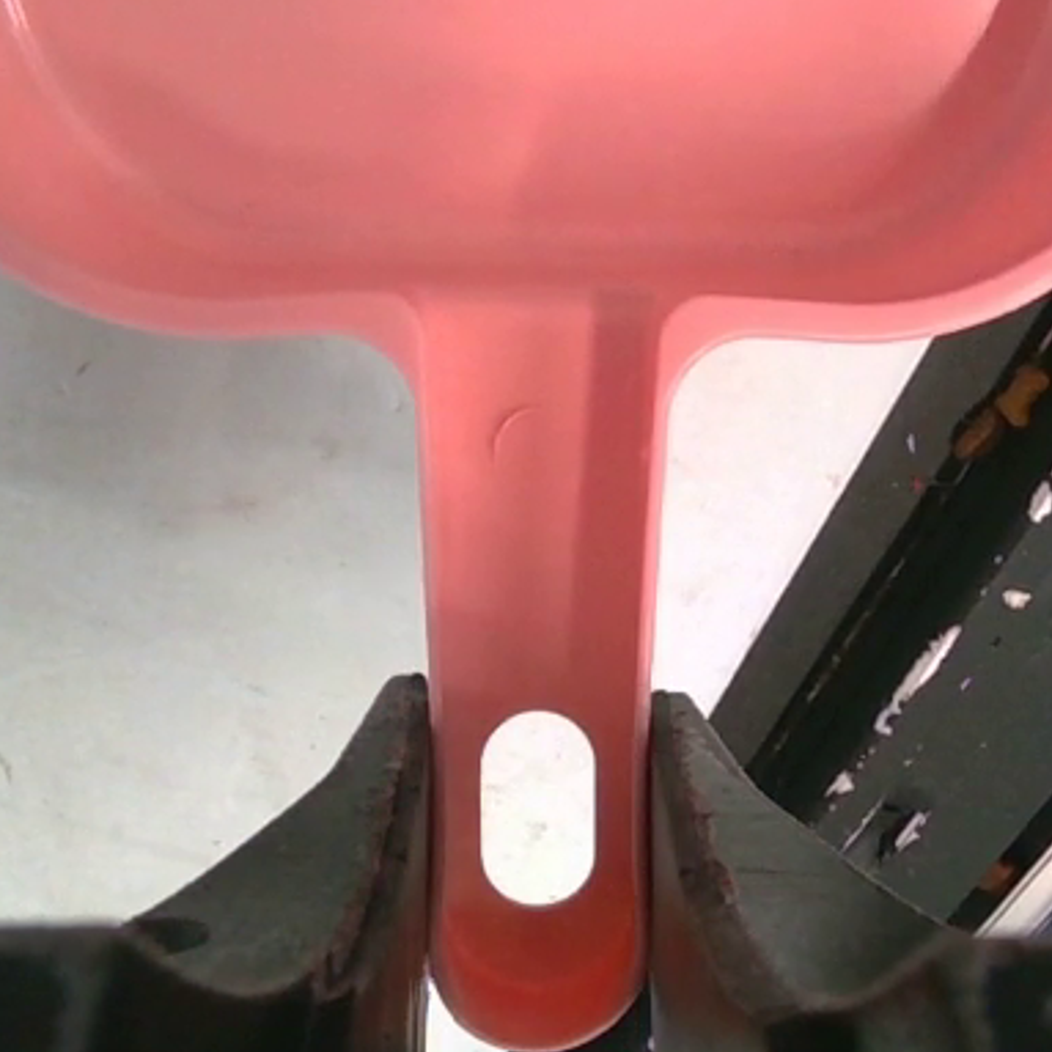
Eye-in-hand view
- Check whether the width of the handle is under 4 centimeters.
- Yes.
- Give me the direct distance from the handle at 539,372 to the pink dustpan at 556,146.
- About 3.4 centimeters.
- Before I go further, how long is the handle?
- About 8.3 centimeters.
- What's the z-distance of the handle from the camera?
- About 12.2 centimeters.
